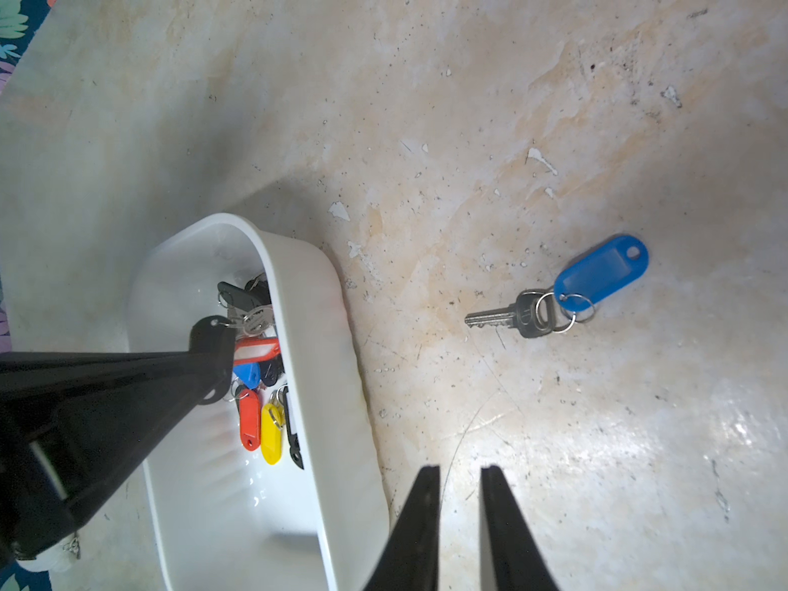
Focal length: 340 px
[request] If I tell someone to run a cable straight from the camera to one object, which needs less cable, the blue tag at 613,266 or the yellow-tagged key at 272,411?
[reply] The blue tag
[request] To centre the blue tag at 613,266, which direction would be productive to pan, left or right?
[reply] Right
[request] Scanning the image column by column from left to right, which do you reach first, the yellow-tagged key at 272,411 or the blue tag at 613,266?
[reply] The yellow-tagged key
[request] To focus on the yellow-tagged key at 272,411 instead of the blue tag at 613,266, should a photographer set the lens farther or nearer?
[reply] Farther
